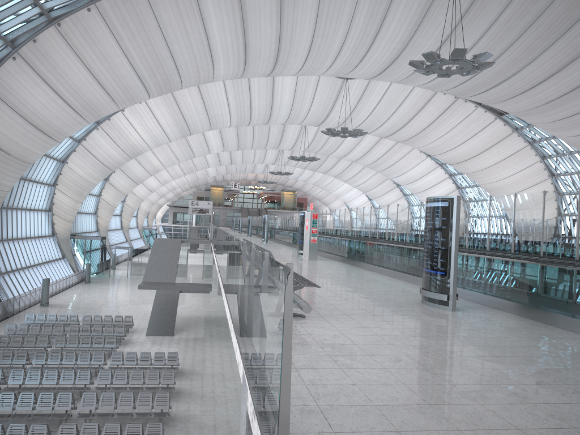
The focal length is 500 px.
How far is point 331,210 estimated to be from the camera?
27046 millimetres

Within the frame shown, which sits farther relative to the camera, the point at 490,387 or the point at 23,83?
the point at 23,83

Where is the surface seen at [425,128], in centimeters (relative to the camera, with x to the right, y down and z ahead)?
(1340, -881, 4963)

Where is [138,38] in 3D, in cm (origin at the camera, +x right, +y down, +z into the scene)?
(-783, -923, 2594)

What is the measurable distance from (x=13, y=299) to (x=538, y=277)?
31.0 meters

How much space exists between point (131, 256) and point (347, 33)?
1316 inches

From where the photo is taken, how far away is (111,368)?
1929 centimetres

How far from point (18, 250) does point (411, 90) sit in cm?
3471

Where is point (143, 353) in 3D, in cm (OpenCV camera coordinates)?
(-588, 545, 2017)

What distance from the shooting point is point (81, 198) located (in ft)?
156

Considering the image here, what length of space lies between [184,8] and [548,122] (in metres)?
27.1

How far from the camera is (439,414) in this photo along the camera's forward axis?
3480mm

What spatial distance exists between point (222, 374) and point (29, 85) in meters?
17.5

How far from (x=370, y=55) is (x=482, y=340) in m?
27.9

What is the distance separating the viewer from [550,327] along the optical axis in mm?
7105

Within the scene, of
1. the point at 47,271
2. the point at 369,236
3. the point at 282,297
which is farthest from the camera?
the point at 47,271

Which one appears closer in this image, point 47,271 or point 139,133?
point 47,271

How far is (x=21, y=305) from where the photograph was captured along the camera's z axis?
31.9 metres

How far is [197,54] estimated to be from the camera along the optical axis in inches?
1121

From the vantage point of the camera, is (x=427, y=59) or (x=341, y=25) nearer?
(x=427, y=59)

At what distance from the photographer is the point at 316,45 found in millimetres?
29735

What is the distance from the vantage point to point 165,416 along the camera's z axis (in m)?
14.9

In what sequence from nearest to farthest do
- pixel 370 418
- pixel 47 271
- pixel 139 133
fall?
pixel 370 418 → pixel 47 271 → pixel 139 133
